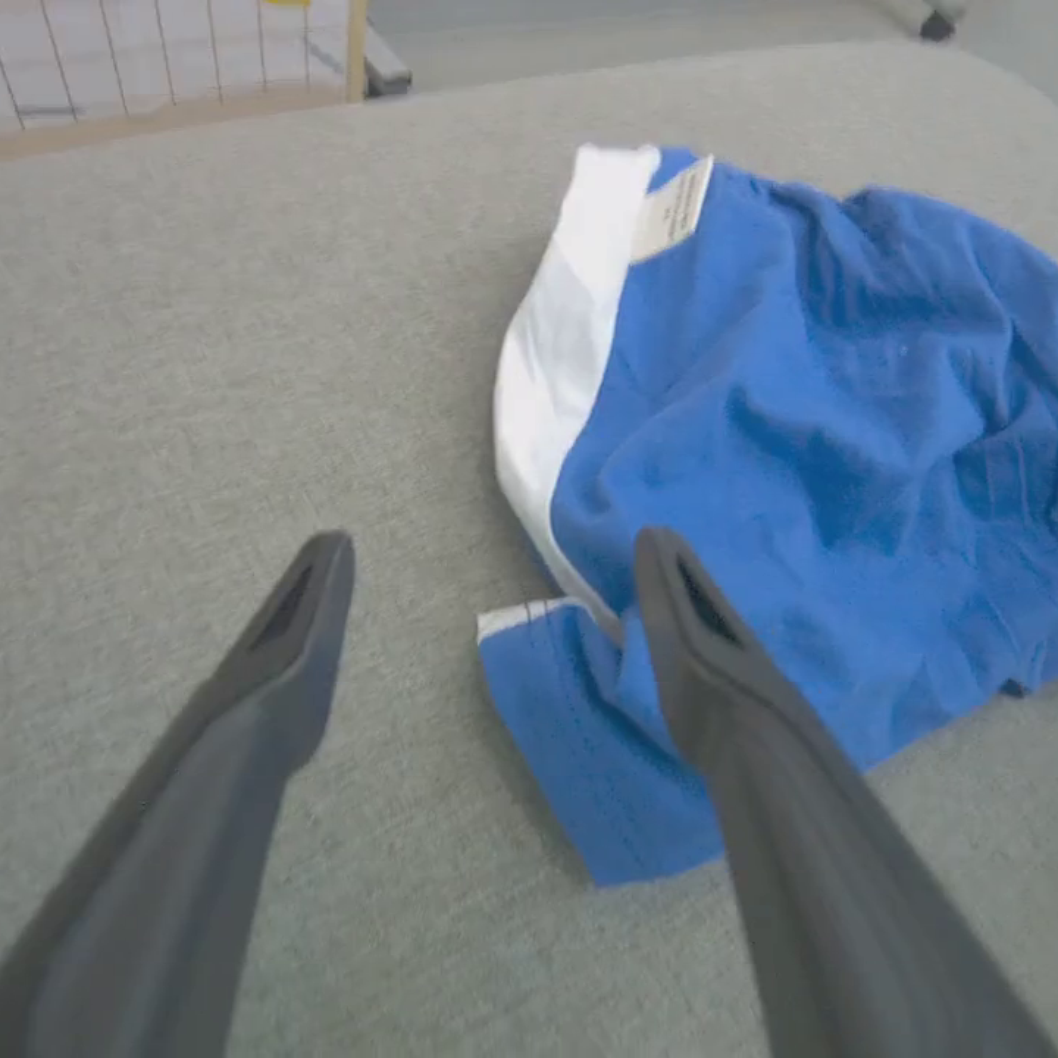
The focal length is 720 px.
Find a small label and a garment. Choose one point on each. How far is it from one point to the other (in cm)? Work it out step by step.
Small label: pixel (672, 207), depth ≈ 21.3 cm
Garment: pixel (848, 443), depth ≈ 17.5 cm
Difference in the image plane ≈ 8.0 cm
Depth difference = 21.3 − 17.5 = 3.8 cm
Distance = √(difference in the image plane² + depth difference²) = √(8.0² + 3.8²) = 8.9 cm
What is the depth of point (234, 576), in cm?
18.9
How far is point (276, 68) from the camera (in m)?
0.757
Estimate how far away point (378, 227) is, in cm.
27.2
